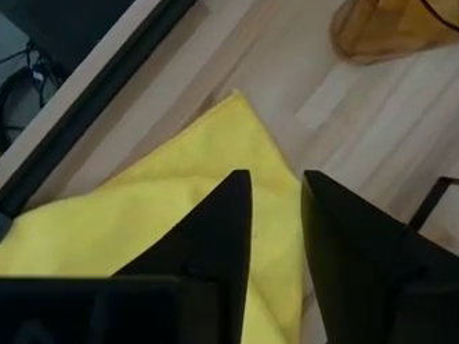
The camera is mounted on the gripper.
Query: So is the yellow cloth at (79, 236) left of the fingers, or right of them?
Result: Left.
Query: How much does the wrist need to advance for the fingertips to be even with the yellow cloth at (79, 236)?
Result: 205 mm.
